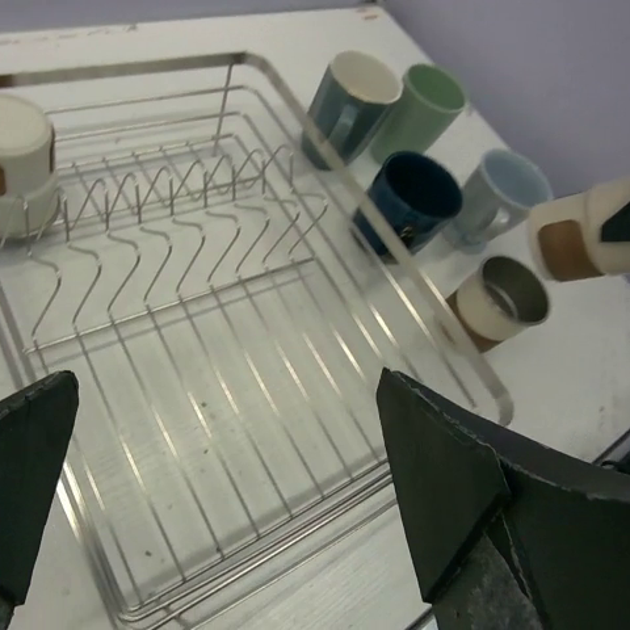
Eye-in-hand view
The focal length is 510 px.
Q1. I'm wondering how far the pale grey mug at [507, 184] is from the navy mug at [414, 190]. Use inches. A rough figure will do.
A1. ~4 inches

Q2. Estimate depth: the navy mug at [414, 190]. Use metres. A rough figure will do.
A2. ~0.56 metres

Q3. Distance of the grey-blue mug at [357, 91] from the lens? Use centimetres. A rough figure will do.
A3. ~52 centimetres

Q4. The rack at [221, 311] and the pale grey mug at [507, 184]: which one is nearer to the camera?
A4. the rack

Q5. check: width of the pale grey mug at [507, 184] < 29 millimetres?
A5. no

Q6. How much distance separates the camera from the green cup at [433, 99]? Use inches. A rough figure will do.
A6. ~23 inches

